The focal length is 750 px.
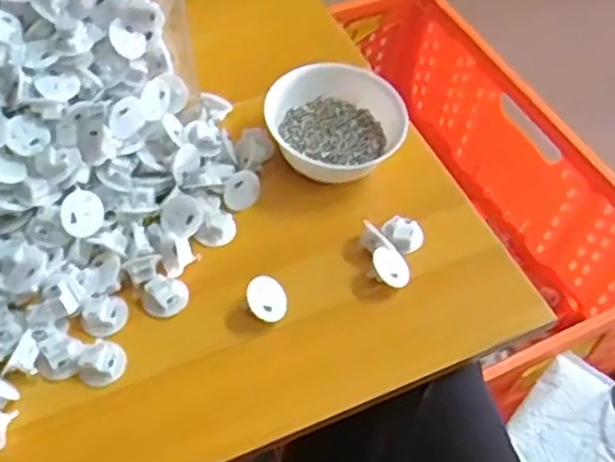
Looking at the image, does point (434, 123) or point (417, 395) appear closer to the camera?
point (417, 395)

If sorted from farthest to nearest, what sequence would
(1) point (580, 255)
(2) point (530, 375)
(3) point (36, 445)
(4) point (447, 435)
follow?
(1) point (580, 255) > (2) point (530, 375) > (4) point (447, 435) > (3) point (36, 445)

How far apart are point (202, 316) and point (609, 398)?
1.454 feet

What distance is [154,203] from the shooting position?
57.0 centimetres

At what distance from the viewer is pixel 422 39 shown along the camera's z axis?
1144 millimetres

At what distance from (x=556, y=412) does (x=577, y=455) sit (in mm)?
43

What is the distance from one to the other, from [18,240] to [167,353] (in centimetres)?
13.4

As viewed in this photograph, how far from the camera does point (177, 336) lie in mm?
536

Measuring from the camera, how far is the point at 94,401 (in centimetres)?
50.5

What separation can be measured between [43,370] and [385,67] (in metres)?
0.87

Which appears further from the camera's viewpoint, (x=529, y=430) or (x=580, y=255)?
(x=580, y=255)

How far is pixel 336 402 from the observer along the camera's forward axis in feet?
1.76

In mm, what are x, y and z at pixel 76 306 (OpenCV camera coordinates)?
(-161, 52, 522)

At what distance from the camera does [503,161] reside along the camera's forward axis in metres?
1.12

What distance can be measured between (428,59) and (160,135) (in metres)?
0.67

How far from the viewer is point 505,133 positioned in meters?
1.09

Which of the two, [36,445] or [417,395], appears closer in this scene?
[36,445]

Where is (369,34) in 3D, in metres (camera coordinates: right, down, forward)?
(0.093, -0.296, 1.138)

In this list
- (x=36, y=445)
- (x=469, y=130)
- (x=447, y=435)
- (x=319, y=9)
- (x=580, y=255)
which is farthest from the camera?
(x=469, y=130)

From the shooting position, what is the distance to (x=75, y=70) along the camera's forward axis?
574 millimetres

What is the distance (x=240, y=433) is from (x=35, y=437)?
13.4cm

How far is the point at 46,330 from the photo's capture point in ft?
1.70

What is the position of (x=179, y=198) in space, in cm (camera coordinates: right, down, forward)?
(-9.8, -2.5, 57.2)
